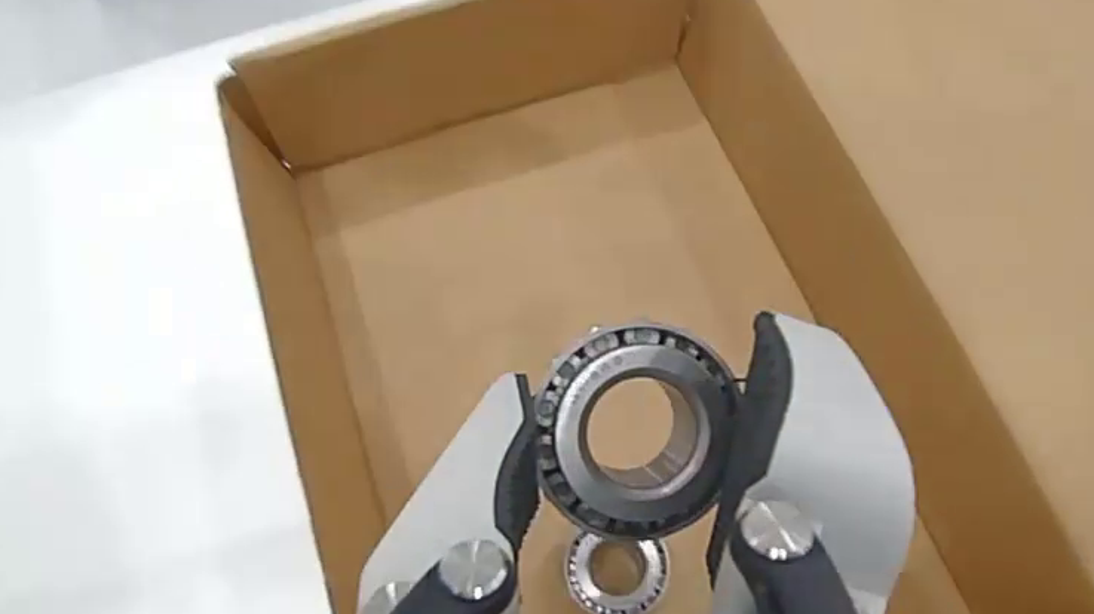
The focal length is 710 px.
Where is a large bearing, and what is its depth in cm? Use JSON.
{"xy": [673, 490], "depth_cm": 12.0}
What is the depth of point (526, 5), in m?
0.302
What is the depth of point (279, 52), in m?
0.281
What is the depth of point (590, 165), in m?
0.337
